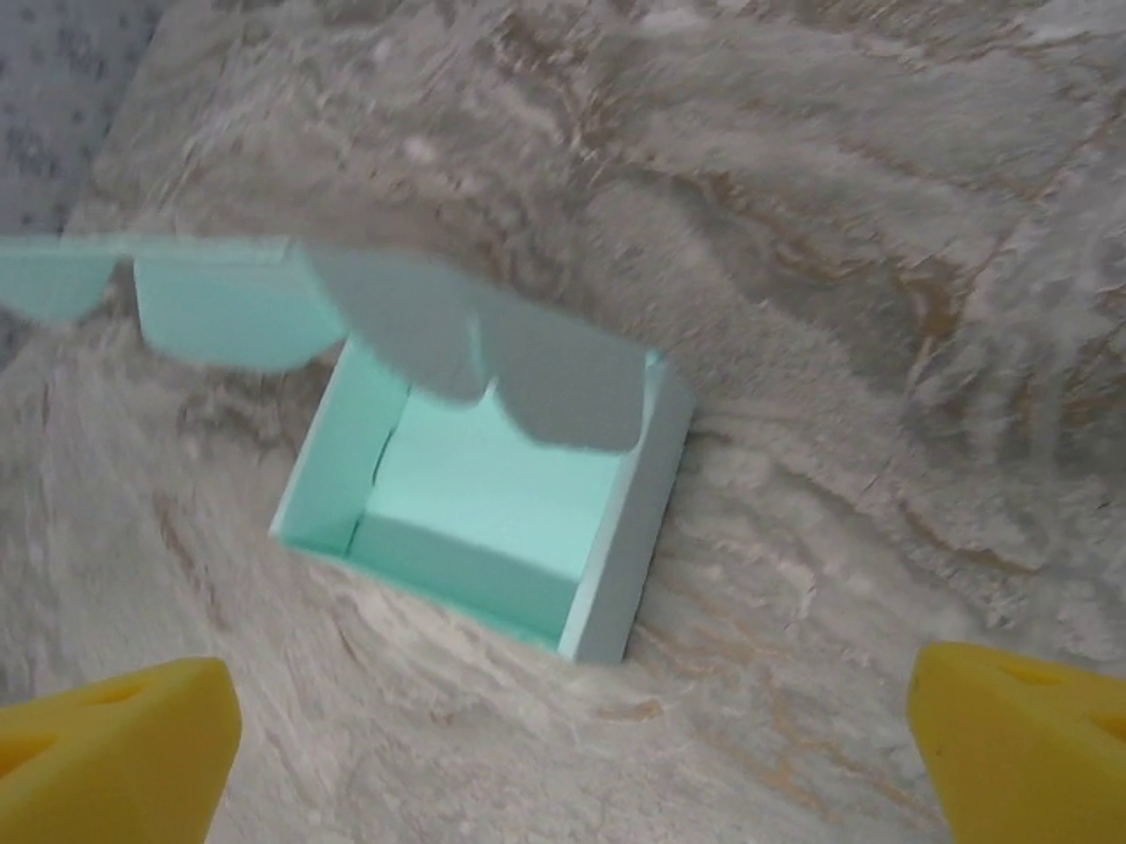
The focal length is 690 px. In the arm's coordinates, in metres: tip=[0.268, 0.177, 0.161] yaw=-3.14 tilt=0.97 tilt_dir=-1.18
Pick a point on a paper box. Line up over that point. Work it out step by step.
Paper box: at (482, 502)
Spot straight below the gripper: (803, 705)
Gap right in the image ≈ -0.119 m
Gap up in the image ≈ 0.085 m
Image right, in the arm's axes = (cos(yaw), sin(yaw)) = (cos(-3.14), sin(-3.14)) = (-1.000, -0.002)
Image up, in the arm's axes = (-sin(yaw), cos(yaw)) = (0.002, -1.000)
Move = gap right * image right + gap up * image up = -0.119 * (-1.000, -0.002) + 0.085 * (0.002, -1.000) = (0.119, -0.085) m
New position = tip + move = (0.268, 0.177) + (0.119, -0.085) = (0.387, 0.092) m
Length of the move = sqrt(0.119^2 + (-0.085)^2) = 0.146 m
Lined up already (within 0.02 m)? 0.146 >= 0.02, so no
